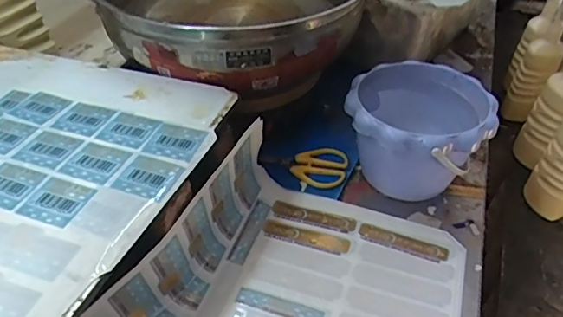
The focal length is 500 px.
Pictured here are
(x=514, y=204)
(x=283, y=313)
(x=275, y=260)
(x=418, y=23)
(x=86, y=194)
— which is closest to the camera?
(x=86, y=194)

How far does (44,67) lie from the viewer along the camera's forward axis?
1.807 feet

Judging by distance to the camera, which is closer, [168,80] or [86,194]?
[86,194]

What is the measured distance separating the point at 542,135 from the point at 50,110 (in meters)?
0.890

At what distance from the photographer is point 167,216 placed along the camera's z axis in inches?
16.08

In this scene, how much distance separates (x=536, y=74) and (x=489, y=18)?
1.107ft

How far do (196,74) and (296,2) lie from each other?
25.5 cm

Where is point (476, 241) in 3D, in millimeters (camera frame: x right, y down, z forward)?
(205, 87, 526)

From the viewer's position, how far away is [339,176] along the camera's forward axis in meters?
0.584

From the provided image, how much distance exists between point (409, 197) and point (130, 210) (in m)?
0.315

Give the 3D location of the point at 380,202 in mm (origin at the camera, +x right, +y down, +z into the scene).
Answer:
(113, 50, 568)

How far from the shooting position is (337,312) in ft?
1.520

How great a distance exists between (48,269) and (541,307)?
71.6 cm

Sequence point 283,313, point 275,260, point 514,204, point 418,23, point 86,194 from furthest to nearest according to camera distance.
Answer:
point 514,204 > point 418,23 > point 275,260 > point 283,313 > point 86,194

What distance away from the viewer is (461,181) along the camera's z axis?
23.20 inches

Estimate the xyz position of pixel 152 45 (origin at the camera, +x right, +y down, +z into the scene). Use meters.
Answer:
(-0.130, -0.113, 0.502)

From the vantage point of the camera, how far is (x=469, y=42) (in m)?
0.853

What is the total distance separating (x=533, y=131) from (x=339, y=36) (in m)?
0.647

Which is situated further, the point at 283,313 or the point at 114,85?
the point at 114,85

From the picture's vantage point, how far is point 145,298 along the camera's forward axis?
1.431ft

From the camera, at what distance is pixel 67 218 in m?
0.382

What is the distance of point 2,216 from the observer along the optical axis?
0.385 metres
